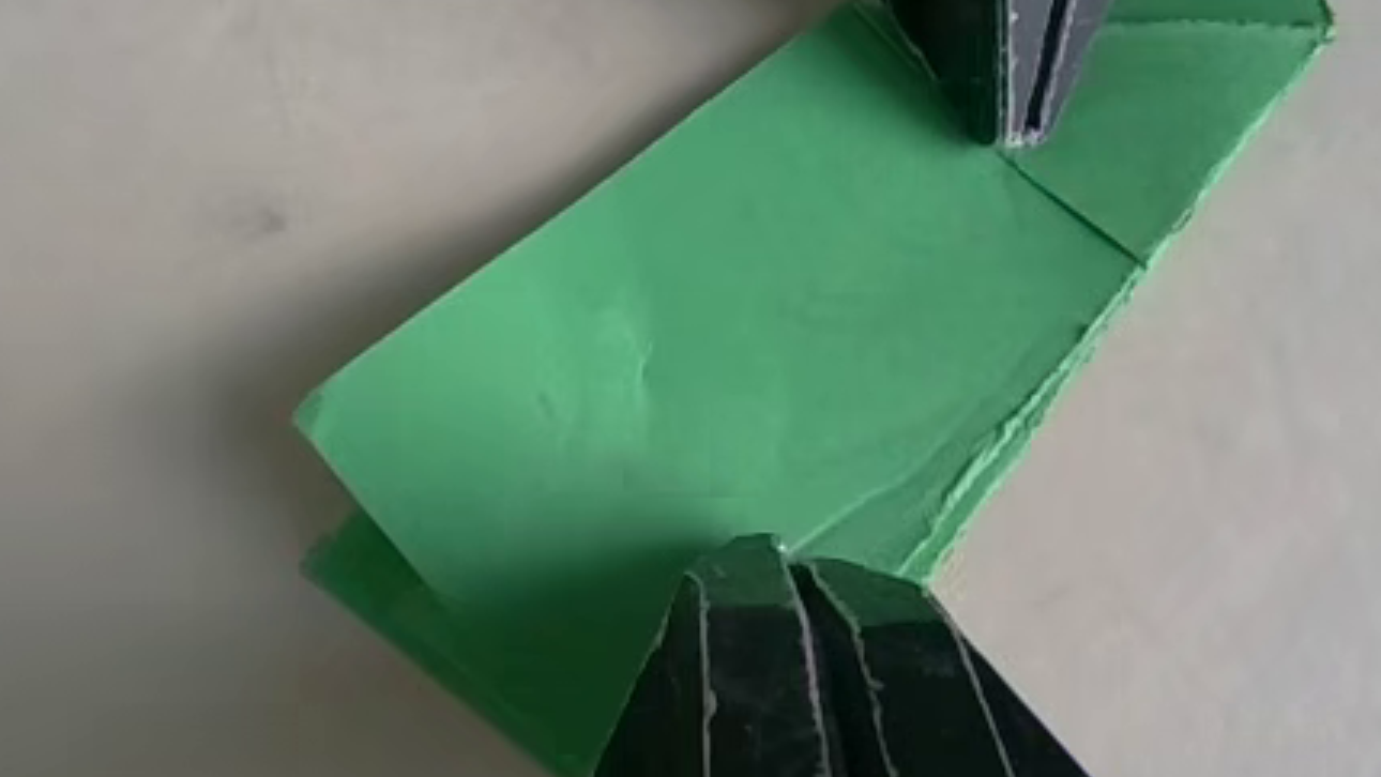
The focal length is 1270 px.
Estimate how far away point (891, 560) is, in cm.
11.0
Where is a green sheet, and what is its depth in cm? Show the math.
Position in the image: (814, 319)
Edges: (707, 102), (990, 488)
Apparent size = sqrt((990 - 707)**2 + (488 - 102)**2) = 479 px
Actual size ~ 4.5 cm
Distance from the camera = focal length * actual size / apparent size = 1270 * 4.5 / 479 = 11.9 cm
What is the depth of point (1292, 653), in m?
0.120
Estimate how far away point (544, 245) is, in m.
0.110
